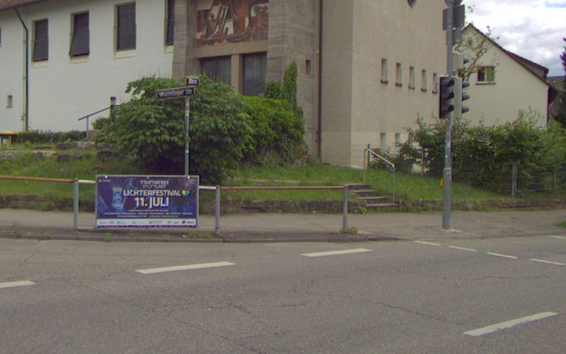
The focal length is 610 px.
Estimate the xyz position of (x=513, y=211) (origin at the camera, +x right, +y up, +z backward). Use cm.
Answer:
(593, -85, -1764)

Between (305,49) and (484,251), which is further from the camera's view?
(305,49)

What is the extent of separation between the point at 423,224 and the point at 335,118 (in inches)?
400

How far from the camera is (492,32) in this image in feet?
146

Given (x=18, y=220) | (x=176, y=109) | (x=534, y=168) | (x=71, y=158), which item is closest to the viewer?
(x=18, y=220)

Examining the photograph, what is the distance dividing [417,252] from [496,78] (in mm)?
42815

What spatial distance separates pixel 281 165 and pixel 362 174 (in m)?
2.35

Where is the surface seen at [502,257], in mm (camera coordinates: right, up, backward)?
(3328, -1179, -10363)

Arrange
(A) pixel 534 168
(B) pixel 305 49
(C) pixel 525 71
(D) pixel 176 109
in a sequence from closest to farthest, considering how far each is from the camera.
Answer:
(D) pixel 176 109 < (A) pixel 534 168 < (B) pixel 305 49 < (C) pixel 525 71

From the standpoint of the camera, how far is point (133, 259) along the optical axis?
813cm

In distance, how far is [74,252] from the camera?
8.33m

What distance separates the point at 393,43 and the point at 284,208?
47.4 feet

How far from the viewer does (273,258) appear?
29.4 feet

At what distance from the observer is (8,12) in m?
32.6

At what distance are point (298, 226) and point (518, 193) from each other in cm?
1114

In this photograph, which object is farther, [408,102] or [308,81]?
[408,102]

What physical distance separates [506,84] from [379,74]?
89.1ft

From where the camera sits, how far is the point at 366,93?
964 inches

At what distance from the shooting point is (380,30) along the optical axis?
25.5m

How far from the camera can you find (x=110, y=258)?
26.6 ft

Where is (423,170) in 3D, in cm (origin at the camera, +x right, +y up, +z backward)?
(458, 23, -2181)

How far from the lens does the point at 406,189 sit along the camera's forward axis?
17285 millimetres

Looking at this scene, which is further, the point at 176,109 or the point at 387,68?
the point at 387,68
